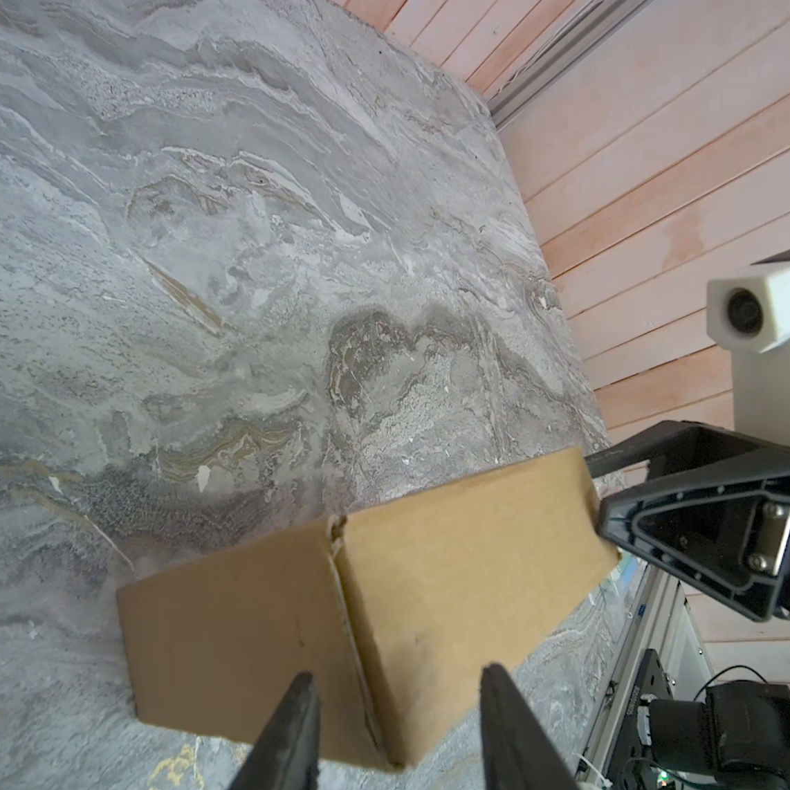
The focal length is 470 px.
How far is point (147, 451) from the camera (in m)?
0.221
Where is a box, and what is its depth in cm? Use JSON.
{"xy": [396, 595], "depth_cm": 10.6}
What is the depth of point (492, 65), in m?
0.648
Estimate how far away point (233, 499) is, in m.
0.244
